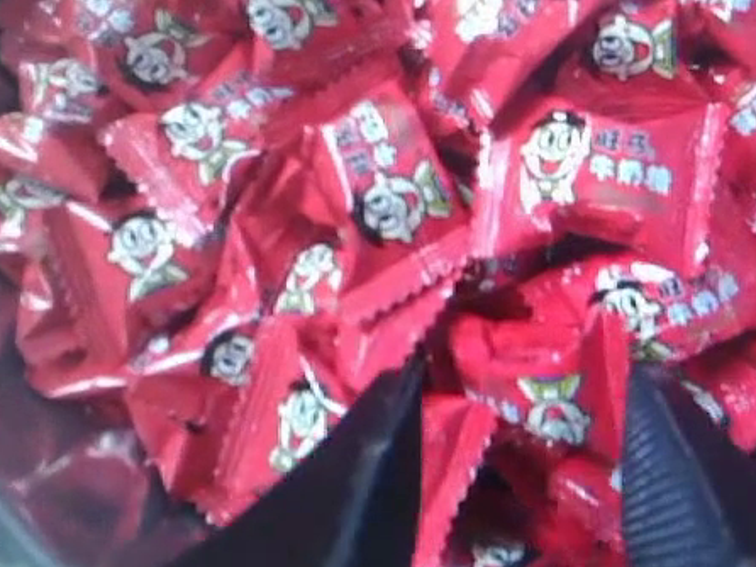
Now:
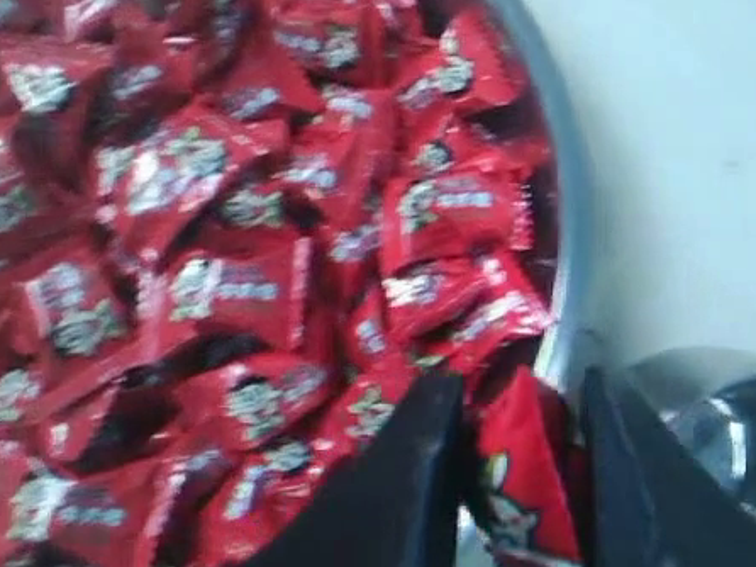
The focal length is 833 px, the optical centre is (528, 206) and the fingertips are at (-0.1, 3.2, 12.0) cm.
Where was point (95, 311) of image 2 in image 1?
[414, 179]
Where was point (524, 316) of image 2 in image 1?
out of view
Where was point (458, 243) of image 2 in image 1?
out of view
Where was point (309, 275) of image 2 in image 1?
[719, 160]
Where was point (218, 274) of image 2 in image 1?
[587, 143]
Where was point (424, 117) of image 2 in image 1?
out of view
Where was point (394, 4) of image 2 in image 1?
out of view
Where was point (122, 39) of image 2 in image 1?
out of view
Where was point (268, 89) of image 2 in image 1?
out of view
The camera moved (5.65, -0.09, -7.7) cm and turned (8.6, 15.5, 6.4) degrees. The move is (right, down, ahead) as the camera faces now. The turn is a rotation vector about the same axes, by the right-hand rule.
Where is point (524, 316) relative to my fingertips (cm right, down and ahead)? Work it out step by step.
In image 1: out of view, so can't triangulate
Estimated depth ≈ 22.9 cm
Right of the camera = (x - centre x) · depth / focal length = (524 - 528) · 22.9 / 833 = -0.1 cm
Down from the camera = (y - centre y) · depth / focal length = (316 - 206) · 22.9 / 833 = 3.0 cm
Offset = (right, down, depth) - fingertips = (-0.1, 3.0, 22.9) - (-0.1, 3.2, 12.0) = (0.0, -0.2, 10.9) cm
Would closing now pinch that exact spot? no
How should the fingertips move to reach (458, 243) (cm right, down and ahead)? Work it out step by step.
In image 1: out of view, so can't triangulate
Estimated depth ≈ 23.5 cm
Right of the camera = (x - centre x) · depth / focal length = (458 - 528) · 23.5 / 833 = -2.0 cm
Down from the camera = (y - centre y) · depth / focal length = (243 - 206) · 23.5 / 833 = 1.0 cm
Offset = (right, down, depth) - fingertips = (-2.0, 1.0, 23.5) - (-0.1, 3.2, 12.0) = (-1.9, -2.2, 11.5) cm
Would closing now pinch that exact spot? no
